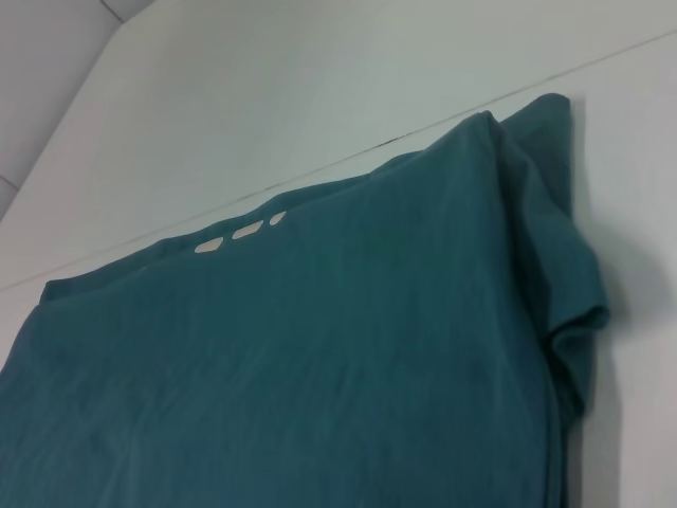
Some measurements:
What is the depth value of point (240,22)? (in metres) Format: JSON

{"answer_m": 0.786}

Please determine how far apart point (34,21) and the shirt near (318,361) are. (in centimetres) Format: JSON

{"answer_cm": 96.9}

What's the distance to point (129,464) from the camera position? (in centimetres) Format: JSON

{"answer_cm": 40.4}

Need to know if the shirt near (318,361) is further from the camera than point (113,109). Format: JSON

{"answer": false}

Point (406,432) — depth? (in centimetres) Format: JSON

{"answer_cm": 29.4}

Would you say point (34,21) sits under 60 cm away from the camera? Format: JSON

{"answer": false}

